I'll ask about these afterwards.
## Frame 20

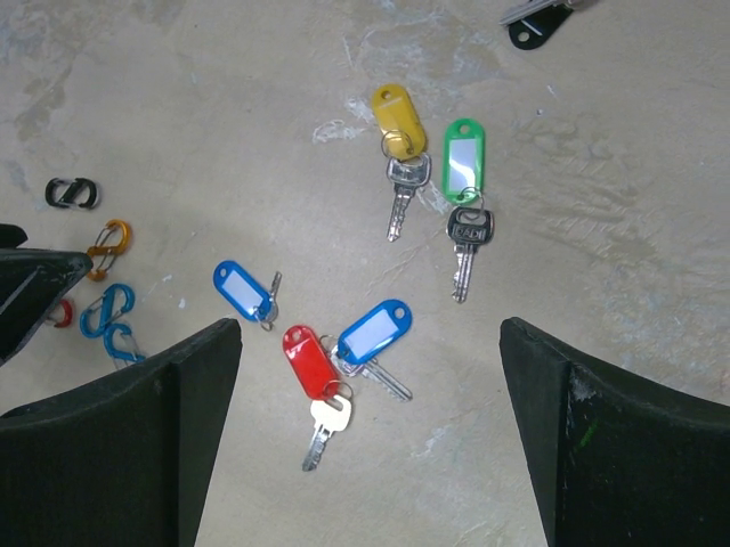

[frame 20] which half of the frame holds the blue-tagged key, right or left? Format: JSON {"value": "left"}
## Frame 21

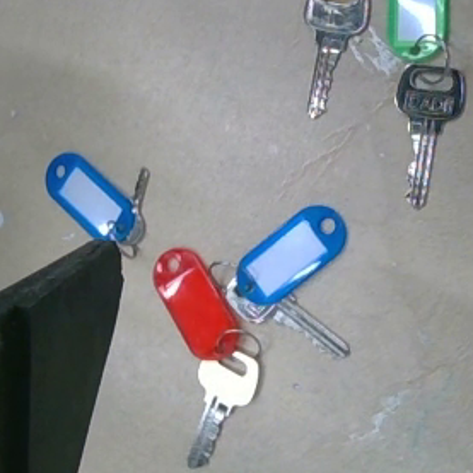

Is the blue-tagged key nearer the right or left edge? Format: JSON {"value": "left"}
